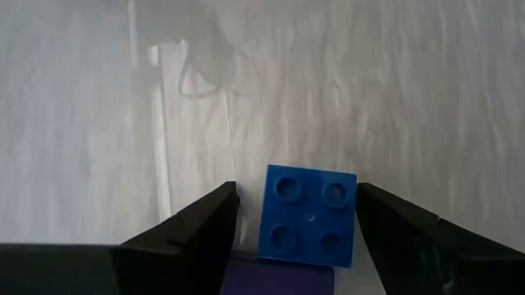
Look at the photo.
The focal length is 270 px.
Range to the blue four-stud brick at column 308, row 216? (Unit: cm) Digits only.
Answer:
8.9
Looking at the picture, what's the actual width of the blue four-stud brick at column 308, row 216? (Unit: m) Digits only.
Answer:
0.031
